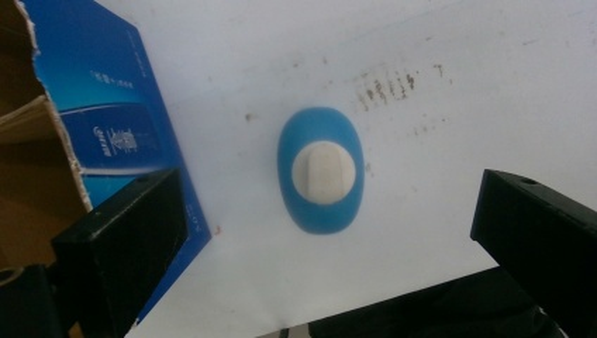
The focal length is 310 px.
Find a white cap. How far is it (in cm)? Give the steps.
Location: (321, 171)
Edges: (324, 141), (324, 204)
Size in pixels = 204 - 141 = 63 px
Actual size: about 3.2 cm
Depth = focal length * actual size / size in pixels = 310 * 3.2 / 63 = 15.7 cm
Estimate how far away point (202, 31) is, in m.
0.325
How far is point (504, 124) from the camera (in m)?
0.336
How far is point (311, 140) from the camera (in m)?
0.163
